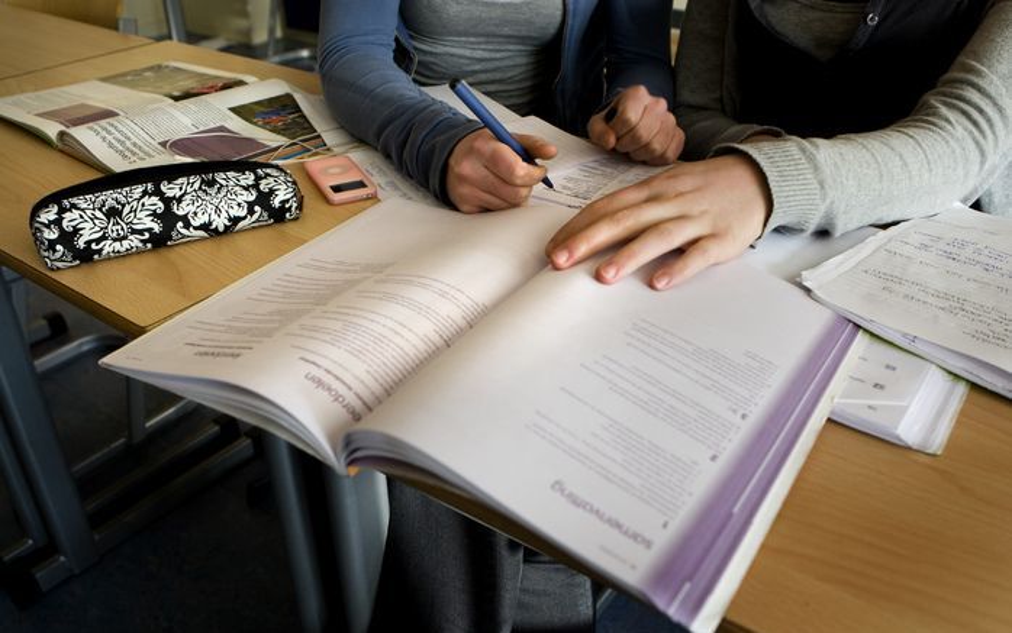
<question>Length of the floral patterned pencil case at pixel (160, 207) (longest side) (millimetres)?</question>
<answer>199 millimetres</answer>
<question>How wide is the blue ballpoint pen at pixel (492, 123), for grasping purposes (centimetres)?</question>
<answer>1.1 centimetres</answer>
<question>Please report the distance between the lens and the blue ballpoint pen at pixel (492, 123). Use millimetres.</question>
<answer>815 millimetres</answer>
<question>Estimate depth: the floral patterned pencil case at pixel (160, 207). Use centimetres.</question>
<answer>76.8 centimetres</answer>
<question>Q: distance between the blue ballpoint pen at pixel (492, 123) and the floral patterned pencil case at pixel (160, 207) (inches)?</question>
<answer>10.2 inches</answer>
